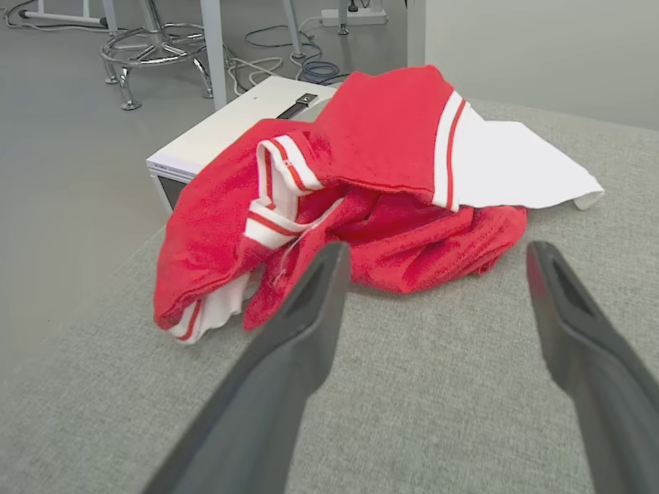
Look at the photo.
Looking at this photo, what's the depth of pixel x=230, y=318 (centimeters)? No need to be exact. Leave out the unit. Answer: 25
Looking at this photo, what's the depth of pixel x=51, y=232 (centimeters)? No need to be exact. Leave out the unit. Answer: 96
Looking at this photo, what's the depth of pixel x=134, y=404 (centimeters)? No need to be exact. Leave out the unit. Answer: 23
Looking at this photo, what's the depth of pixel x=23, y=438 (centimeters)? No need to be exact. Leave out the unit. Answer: 24
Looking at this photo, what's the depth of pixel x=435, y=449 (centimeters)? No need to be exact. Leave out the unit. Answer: 19
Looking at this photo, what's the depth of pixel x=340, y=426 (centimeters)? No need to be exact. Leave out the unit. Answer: 20
